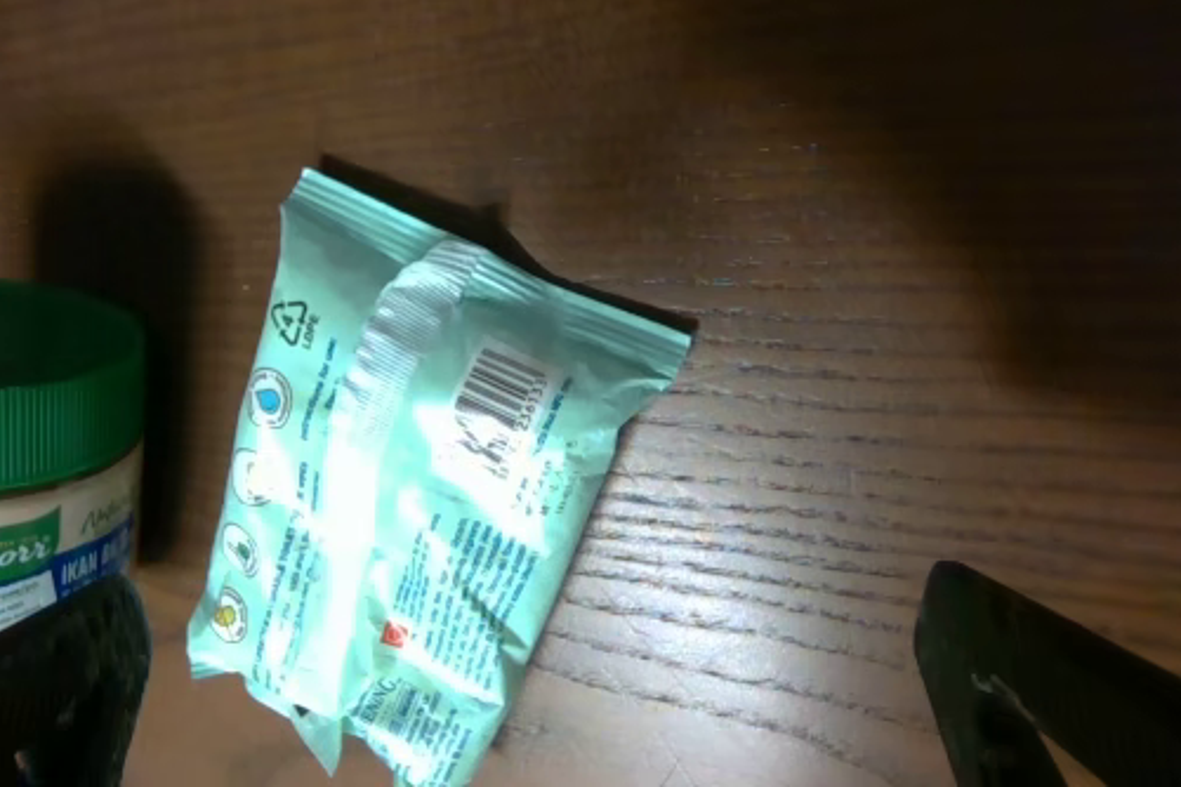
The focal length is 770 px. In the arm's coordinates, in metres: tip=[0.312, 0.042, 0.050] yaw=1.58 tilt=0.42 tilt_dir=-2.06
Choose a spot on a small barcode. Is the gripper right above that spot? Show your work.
Small barcode: pixel (503, 389)
Where the gripper would land: (637, 467)
Error right in the picture: about -0.022 m
Error up in the picture: about 0.018 m
Picture right, in the arm's axes = (cos(yaw), sin(yaw)) = (cos(1.58), sin(1.58)) = (-0.009, 1.000)
Picture up, in the arm's axes = (-sin(yaw), cos(yaw)) = (-1.000, -0.009)
Move = error right * picture right + error up * picture up = -0.022 * (-0.009, 1.000) + 0.018 * (-1.000, -0.009) = (-0.018, -0.022) m
Goal = tip + move = (0.312, 0.042) + (-0.018, -0.022) = (0.294, 0.020) m
Length of the move = sqrt((-0.018)^2 + (-0.022)^2) = 0.028 m
Lined up (within 0.02 m)? 0.028 >= 0.02, so no
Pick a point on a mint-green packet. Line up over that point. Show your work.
Mint-green packet: pixel (449, 385)
Where the gripper would land: (637, 467)
Error right in the picture: about -0.032 m
Error up in the picture: about 0.018 m
Picture right, in the arm's axes = (cos(yaw), sin(yaw)) = (cos(1.58), sin(1.58)) = (-0.009, 1.000)
Picture up, in the arm's axes = (-sin(yaw), cos(yaw)) = (-1.000, -0.009)
Move = error right * picture right + error up * picture up = -0.032 * (-0.009, 1.000) + 0.018 * (-1.000, -0.009) = (-0.018, -0.032) m
Goal = tip + move = (0.312, 0.042) + (-0.018, -0.032) = (0.294, 0.010) m
Length of the move = sqrt((-0.018)^2 + (-0.032)^2) = 0.037 m
Lined up already (within 0.02 m)? 0.037 >= 0.02, so no
